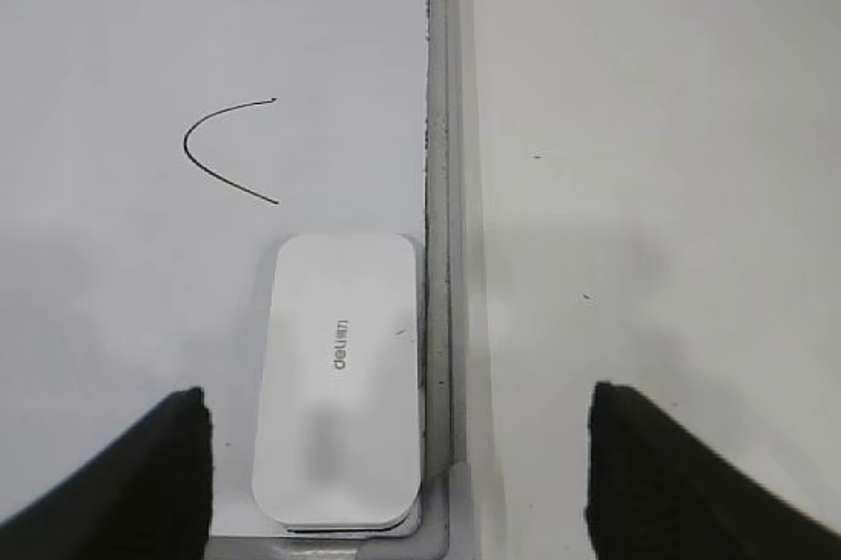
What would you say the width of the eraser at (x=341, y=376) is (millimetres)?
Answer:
Just about 61 mm.
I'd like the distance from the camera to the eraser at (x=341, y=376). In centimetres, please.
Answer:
It's about 29.2 cm away.
